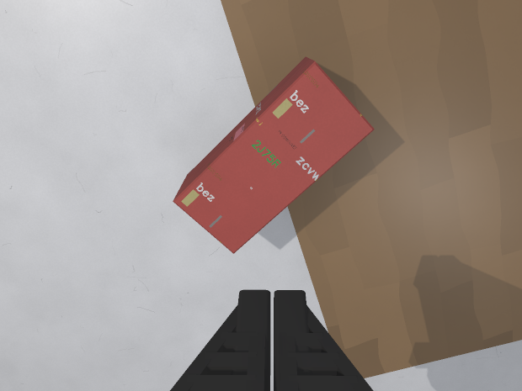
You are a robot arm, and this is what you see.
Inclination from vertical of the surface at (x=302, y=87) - 90°
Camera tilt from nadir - 22°
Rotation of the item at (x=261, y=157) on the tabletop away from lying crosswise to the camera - 45°
